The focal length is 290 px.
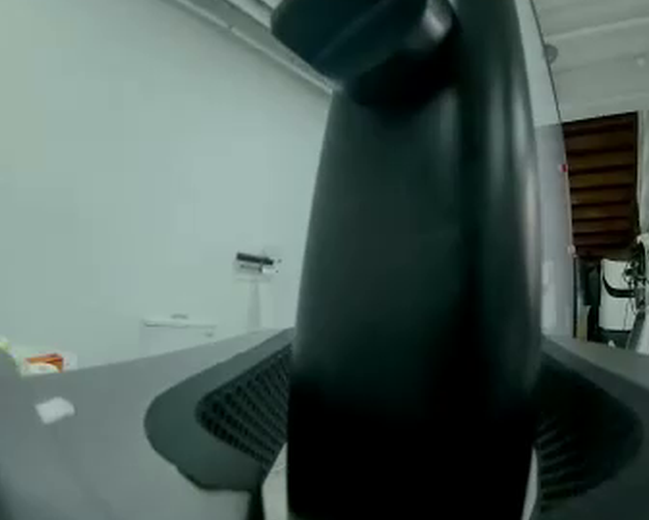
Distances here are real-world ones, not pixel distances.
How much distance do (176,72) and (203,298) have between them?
1304mm

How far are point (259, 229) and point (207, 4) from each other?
4.879 feet

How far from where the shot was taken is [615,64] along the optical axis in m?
1.227

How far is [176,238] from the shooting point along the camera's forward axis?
1626mm

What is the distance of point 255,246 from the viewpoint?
6.359 feet

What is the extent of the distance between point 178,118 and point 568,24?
102.93 inches

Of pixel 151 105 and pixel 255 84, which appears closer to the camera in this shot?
pixel 151 105

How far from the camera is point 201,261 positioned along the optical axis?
1724mm

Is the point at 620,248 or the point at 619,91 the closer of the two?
the point at 619,91

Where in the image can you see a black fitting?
(414, 211)

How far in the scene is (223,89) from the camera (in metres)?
1.692

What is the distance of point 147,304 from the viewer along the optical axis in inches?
60.62

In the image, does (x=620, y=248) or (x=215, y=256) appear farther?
(x=620, y=248)

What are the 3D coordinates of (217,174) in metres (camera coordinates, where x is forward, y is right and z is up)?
(1.741, -0.661, 0.485)

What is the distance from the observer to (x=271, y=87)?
1903 mm

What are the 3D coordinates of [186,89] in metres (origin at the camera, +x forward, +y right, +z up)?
(1.549, -0.872, 0.942)

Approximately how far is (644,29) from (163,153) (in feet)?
10.767

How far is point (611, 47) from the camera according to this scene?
1.084 metres
